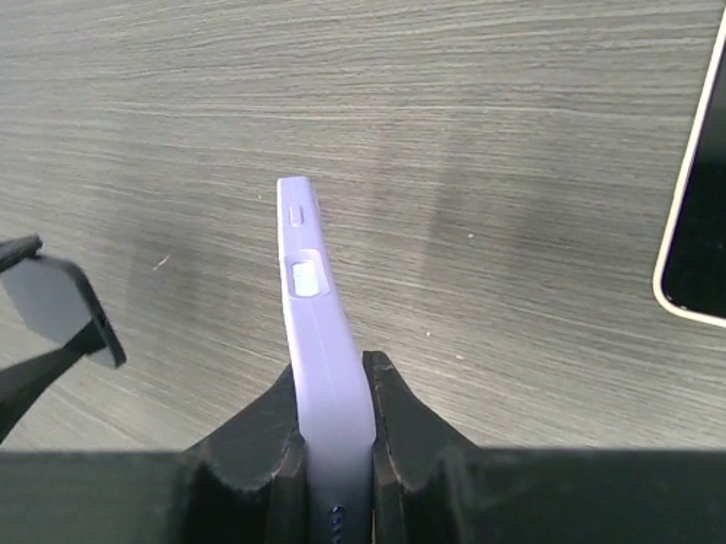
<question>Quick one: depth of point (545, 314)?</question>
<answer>27.6 centimeters</answer>
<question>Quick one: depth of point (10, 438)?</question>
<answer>56.4 centimeters</answer>
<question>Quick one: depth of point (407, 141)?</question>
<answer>32.2 centimeters</answer>
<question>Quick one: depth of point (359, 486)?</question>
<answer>9.1 centimeters</answer>
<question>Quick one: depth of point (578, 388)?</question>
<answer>26.6 centimeters</answer>
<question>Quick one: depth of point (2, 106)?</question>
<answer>59.1 centimeters</answer>
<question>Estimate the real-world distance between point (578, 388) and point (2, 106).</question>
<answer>62.2 centimeters</answer>
